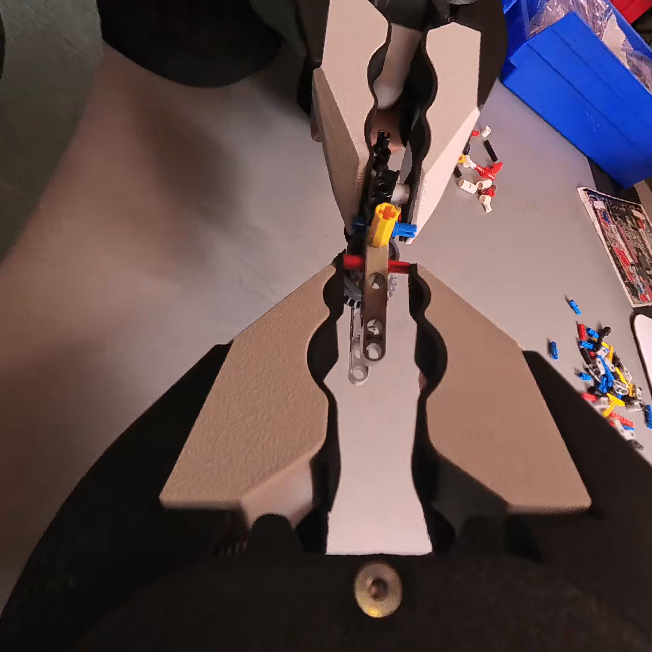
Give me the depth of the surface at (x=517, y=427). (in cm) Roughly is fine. 7
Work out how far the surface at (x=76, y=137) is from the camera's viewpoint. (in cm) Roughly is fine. 21
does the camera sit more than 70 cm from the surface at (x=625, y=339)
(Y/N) N
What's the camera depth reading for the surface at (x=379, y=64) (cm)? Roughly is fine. 16
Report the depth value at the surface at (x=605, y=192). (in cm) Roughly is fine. 51
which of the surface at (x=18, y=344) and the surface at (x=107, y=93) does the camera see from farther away surface at (x=107, y=93)
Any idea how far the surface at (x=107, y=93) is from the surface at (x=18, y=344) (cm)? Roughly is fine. 14
